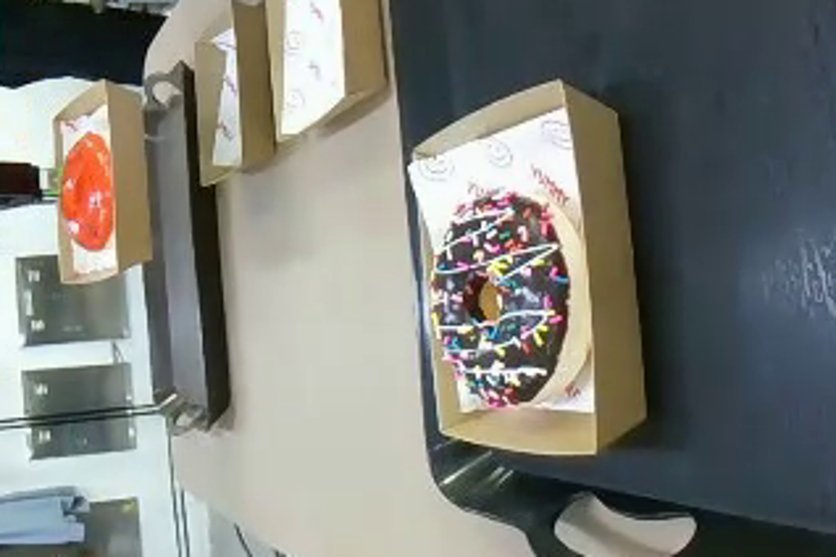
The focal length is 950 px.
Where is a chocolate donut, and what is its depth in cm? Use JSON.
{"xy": [498, 250], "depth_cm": 38.9}
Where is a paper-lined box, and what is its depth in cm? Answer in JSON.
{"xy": [335, 6], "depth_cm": 61.0}
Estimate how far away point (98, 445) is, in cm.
456.0
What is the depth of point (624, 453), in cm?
38.0
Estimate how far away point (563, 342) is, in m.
0.372
